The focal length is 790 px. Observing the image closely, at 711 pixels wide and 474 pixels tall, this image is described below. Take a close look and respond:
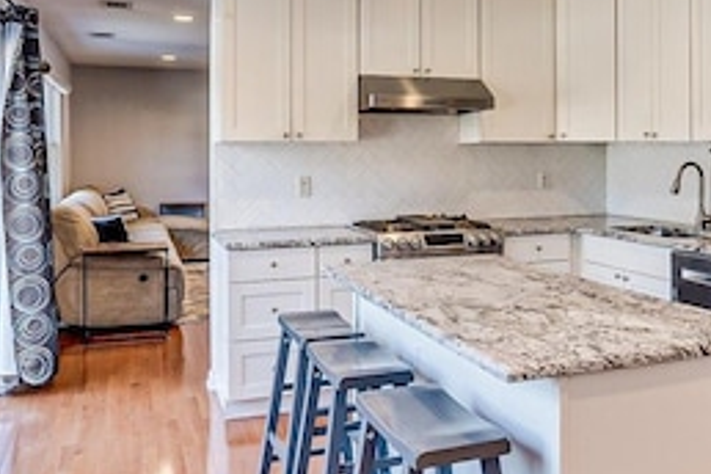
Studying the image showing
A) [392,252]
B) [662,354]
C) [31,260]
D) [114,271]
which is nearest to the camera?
[662,354]

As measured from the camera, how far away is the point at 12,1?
16.7 ft

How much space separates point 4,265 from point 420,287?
3.45 meters

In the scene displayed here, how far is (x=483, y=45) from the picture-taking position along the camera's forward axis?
4697 mm

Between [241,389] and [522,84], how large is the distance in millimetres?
2397

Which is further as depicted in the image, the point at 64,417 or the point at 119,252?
the point at 119,252

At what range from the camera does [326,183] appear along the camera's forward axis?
4.90 meters

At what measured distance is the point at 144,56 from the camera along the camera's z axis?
954 centimetres

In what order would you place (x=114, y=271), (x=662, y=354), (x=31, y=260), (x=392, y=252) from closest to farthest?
(x=662, y=354) < (x=392, y=252) < (x=31, y=260) < (x=114, y=271)

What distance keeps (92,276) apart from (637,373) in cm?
513

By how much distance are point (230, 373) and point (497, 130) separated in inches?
81.1

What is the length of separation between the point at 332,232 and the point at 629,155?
80.4 inches

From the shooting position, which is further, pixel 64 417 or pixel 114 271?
pixel 114 271

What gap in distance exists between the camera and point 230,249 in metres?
4.20

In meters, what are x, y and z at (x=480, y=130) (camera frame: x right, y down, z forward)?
(0.79, -0.66, 4.80)

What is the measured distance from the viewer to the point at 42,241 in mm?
5260

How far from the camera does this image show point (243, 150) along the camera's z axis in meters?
4.77

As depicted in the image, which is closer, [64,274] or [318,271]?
[318,271]

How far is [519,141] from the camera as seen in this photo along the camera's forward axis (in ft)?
16.1

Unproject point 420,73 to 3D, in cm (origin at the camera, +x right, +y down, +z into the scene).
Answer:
(40, -98, 461)

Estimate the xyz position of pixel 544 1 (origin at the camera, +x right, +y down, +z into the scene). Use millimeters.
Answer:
(1199, -1496, 4773)

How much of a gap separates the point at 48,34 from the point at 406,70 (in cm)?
425

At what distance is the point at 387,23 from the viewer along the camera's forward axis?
4.53 meters
